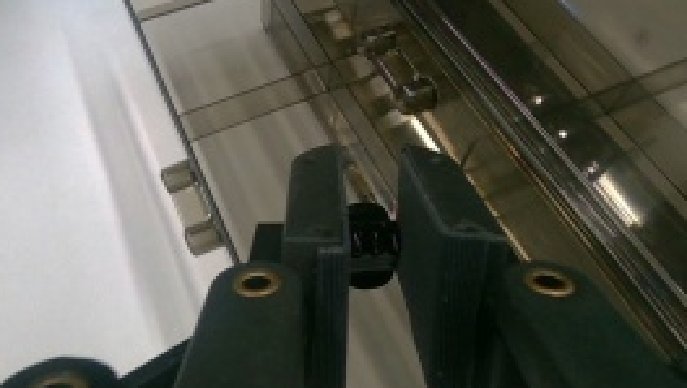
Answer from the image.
How much further from the lens than the surface at <433, 32> is the surface at <160, 61>? Reply in plain English.
Around 11.3 cm, I think.
what is distance of the surface at <186, 11> to the camera
Reply in plain English.
Its depth is about 30.4 cm.
Please determine how far apart the surface at <433, 32> and the surface at <279, 118> are. Reply in plain English.
Roughly 12.0 cm.
How far back from the lens is the surface at <685, 300>? Reply in plain English.
Approximately 13.3 cm.
